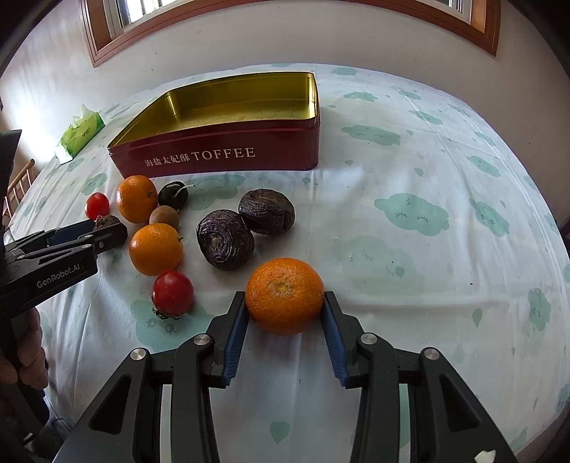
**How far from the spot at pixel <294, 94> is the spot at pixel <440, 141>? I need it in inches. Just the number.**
8.7

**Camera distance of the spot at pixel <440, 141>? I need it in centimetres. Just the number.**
22.7

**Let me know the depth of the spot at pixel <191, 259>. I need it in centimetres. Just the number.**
14.8

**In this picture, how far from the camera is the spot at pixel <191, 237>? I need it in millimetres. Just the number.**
158

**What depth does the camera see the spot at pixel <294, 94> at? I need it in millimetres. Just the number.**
268

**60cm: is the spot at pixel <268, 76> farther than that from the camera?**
no

